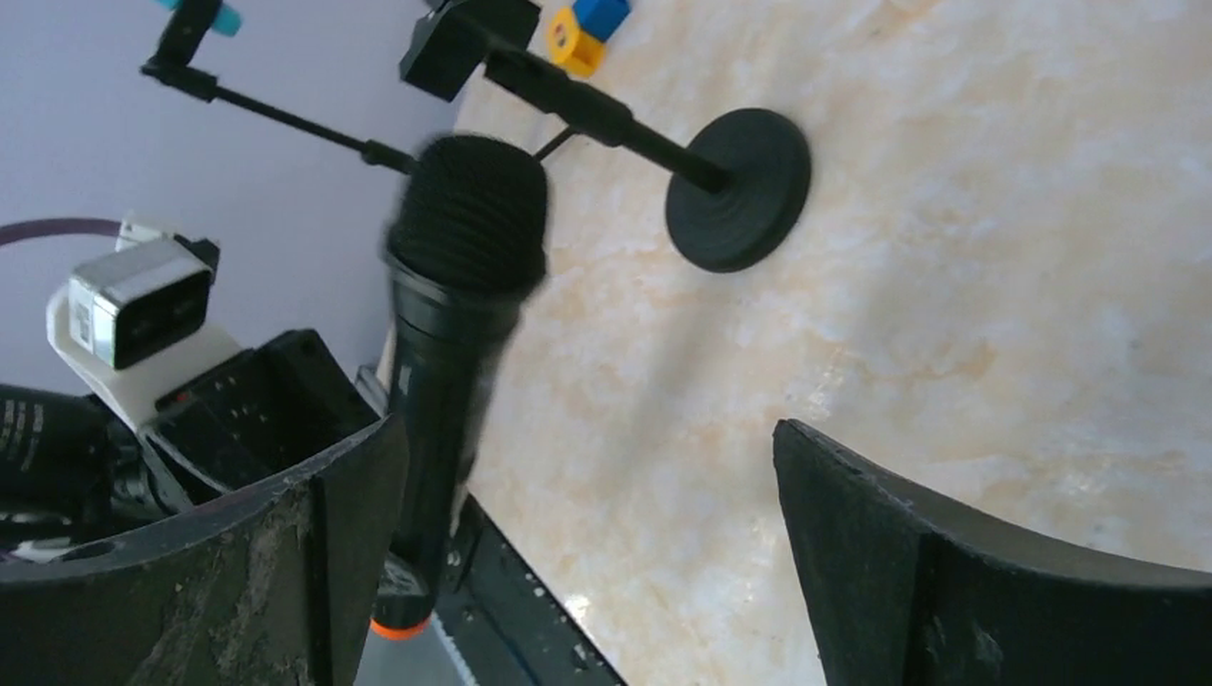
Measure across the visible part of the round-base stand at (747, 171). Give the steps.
True size ~ 10.6 cm
Endpoints: (700, 267), (777, 114)
Size in the image = sqrt((777 - 700)**2 + (267 - 114)**2) = 171 px
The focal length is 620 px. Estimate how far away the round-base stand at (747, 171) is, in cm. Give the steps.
Distance from the camera = focal length * true size / size in the image = 620 * 10.6 / 171 = 38.4 cm
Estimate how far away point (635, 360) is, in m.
0.460
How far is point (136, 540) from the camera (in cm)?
7.8
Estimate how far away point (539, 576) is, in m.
0.500
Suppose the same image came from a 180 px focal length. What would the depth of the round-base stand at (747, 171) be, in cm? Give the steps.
Distance from the camera = focal length * true size / size in the image = 180 * 10.6 / 171 = 11.2 cm
